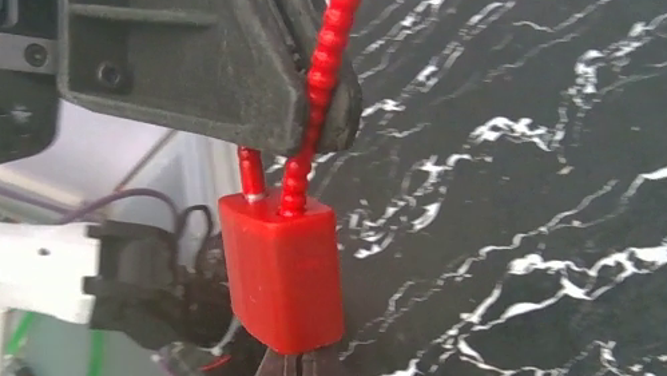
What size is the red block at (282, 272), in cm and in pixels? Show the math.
Actual size ≈ 3.4 cm
Endpoints: (275, 196), (291, 353)
Size in the image = √((291 - 275)² + (353 - 196)²) = 158 px
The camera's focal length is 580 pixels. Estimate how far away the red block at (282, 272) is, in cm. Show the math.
Depth = focal length × actual size / size in the image = 580 × 3.4 / 158 = 12.5 cm
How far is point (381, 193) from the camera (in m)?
0.461
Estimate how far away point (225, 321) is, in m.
0.511
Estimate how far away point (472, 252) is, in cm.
38.9
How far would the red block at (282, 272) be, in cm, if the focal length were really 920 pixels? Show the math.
Depth = focal length × actual size / size in the image = 920 × 3.4 / 158 = 19.8 cm
